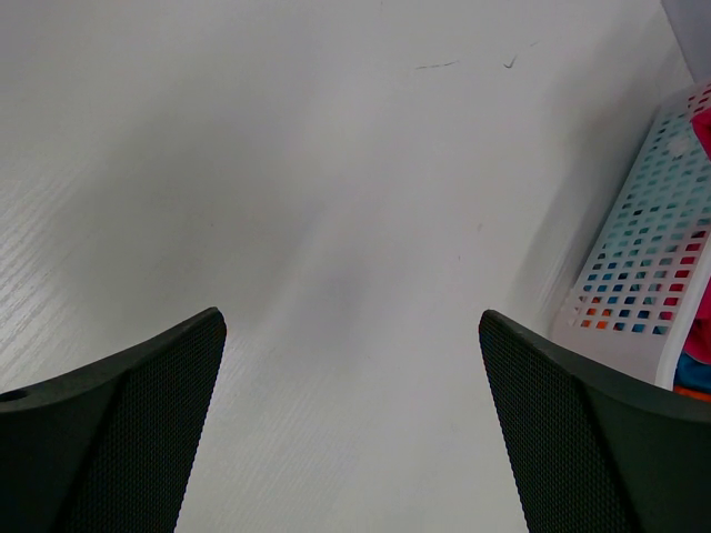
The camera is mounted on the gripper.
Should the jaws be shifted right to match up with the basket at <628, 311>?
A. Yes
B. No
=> A
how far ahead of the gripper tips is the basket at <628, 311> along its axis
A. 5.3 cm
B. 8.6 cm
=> B
